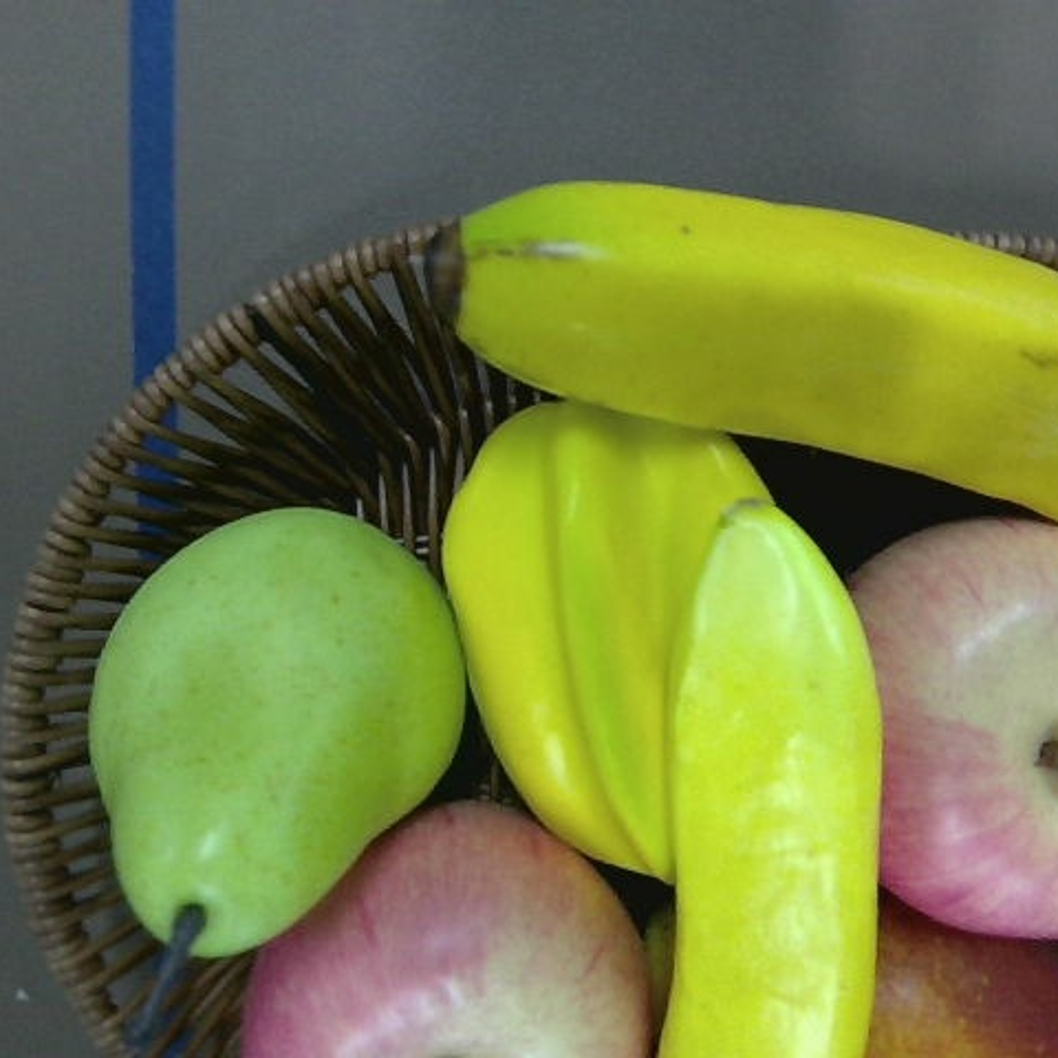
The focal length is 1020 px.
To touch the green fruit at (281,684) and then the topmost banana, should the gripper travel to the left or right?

right

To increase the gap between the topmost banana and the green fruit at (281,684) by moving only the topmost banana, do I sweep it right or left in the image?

right

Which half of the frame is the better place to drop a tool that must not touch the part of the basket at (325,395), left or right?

right

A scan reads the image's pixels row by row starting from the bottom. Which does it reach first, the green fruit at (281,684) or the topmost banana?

the green fruit

